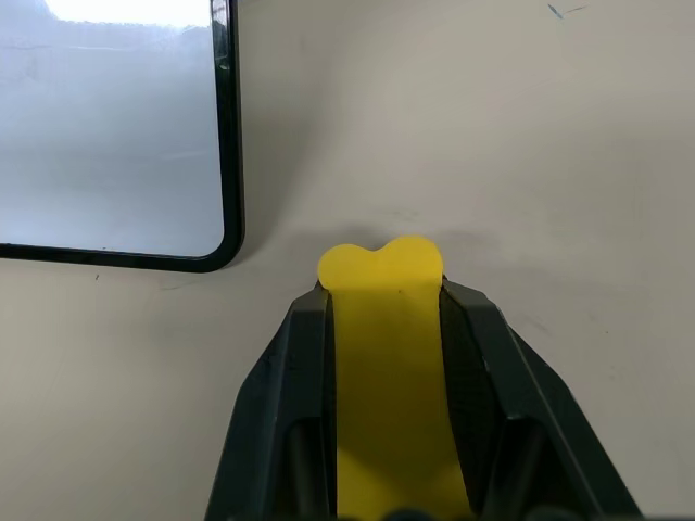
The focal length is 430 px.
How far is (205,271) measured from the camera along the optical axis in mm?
105

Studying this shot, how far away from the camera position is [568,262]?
11.1 centimetres

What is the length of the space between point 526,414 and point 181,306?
0.273ft

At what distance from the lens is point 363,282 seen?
91mm

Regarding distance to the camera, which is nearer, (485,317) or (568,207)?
(485,317)

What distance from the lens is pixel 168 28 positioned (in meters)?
0.08

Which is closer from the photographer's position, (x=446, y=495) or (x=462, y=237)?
(x=446, y=495)

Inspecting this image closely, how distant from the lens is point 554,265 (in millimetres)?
111

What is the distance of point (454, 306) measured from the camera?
81mm

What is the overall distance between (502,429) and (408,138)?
0.240 ft

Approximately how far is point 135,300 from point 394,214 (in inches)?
2.76

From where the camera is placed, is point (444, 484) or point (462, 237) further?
point (462, 237)

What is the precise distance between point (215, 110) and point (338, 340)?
2.11 inches

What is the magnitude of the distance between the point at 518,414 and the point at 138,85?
9.4cm

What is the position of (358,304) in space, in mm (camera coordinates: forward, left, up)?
(89, -3, -9)

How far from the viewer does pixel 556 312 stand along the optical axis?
111 millimetres

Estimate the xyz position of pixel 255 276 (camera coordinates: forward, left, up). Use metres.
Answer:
(0.109, 0.022, -0.004)

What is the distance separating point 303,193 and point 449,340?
5.1 cm

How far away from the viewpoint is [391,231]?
11.1cm

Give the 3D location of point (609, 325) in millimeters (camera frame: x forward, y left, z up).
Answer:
(111, -70, -17)

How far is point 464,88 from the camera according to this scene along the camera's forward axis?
10.9 centimetres
